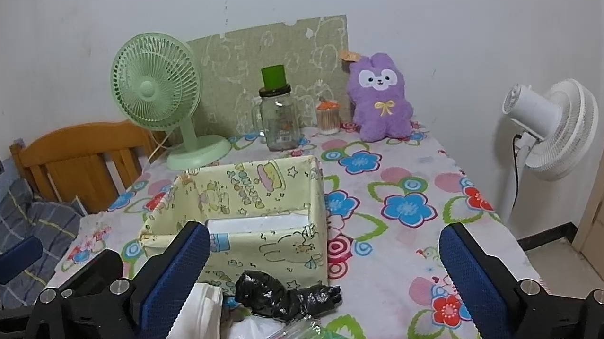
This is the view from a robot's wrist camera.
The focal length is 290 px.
1. Would a person carrying the purple plush at column 374, row 83 over to the white fan at column 558, row 121 have to move it toward the right or the left side of the photo?
Right.
2. Looking at the gripper camera image, is the purple plush at column 374, row 83 wider than 0.3 m?
No.
